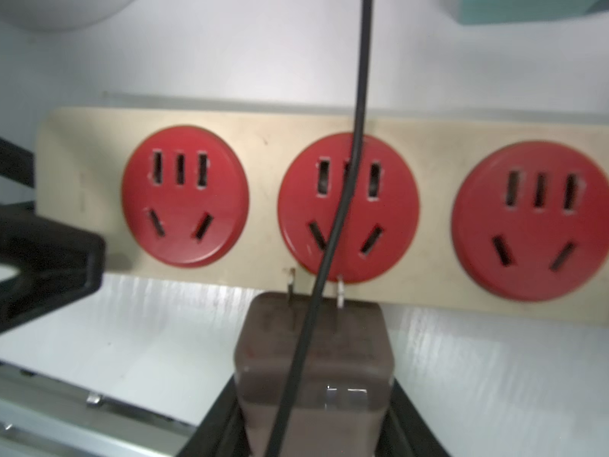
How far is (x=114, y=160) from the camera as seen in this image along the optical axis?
7.5 cm

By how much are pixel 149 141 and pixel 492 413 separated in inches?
5.69

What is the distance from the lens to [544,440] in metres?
0.093

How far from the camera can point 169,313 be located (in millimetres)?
108

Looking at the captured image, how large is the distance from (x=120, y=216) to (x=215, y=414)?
2.23 inches

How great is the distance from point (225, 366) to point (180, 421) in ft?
0.120

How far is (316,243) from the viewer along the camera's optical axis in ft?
0.221

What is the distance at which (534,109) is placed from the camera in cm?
8.2

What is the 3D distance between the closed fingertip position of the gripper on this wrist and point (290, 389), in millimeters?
46

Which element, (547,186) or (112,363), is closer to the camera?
(547,186)

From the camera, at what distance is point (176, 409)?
0.368 feet

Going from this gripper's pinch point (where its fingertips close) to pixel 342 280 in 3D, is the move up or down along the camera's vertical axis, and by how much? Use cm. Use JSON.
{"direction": "up", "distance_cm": 3.7}

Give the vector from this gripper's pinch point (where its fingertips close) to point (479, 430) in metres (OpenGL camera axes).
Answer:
(0.063, -0.022, 0.000)

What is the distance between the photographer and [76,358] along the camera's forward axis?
0.381 ft

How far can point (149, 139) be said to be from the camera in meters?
0.071

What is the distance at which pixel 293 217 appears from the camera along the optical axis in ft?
0.222

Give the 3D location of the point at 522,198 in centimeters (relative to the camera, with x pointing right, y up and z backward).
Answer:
(5.3, 0.7, -6.1)

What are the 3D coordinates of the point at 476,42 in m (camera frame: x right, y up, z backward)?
(0.057, 0.058, -0.082)

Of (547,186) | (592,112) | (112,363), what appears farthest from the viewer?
(112,363)

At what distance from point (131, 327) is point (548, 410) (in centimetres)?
16.5

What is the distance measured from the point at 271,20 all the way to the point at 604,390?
0.170 meters

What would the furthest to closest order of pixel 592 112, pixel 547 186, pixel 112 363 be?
1. pixel 112 363
2. pixel 592 112
3. pixel 547 186

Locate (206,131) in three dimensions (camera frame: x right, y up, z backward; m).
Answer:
(-0.026, 0.025, -0.070)

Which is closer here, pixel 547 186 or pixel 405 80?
pixel 547 186

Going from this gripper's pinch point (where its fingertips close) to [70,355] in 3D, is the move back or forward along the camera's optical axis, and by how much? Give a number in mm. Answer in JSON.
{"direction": "forward", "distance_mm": 21}

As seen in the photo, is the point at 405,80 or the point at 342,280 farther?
the point at 405,80
